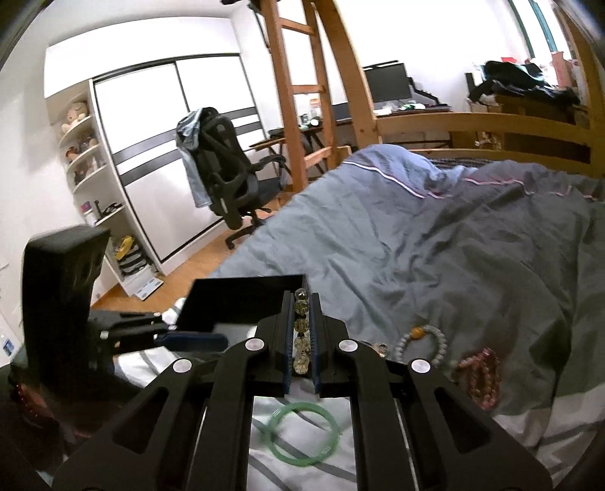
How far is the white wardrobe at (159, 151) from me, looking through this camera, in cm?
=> About 167.4 cm.
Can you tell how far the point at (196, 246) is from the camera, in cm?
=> It's 204.7 cm away.
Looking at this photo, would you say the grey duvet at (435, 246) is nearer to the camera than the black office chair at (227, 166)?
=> yes
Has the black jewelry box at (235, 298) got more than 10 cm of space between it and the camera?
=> yes
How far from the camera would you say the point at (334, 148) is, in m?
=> It's roughly 0.933 m from the lens.
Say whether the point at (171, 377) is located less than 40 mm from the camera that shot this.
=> no
